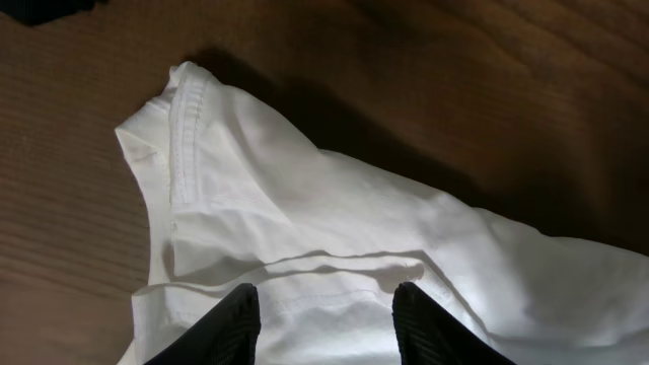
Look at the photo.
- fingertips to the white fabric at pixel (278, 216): 7 centimetres
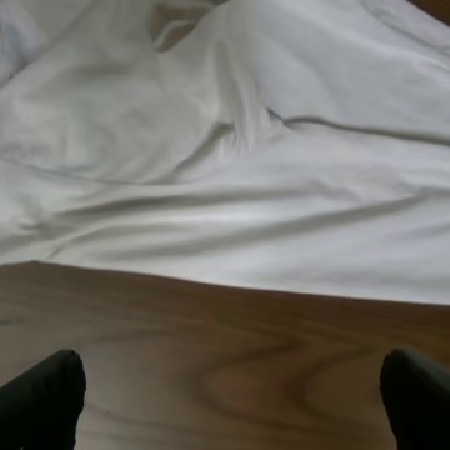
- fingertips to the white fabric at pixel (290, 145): 26 centimetres
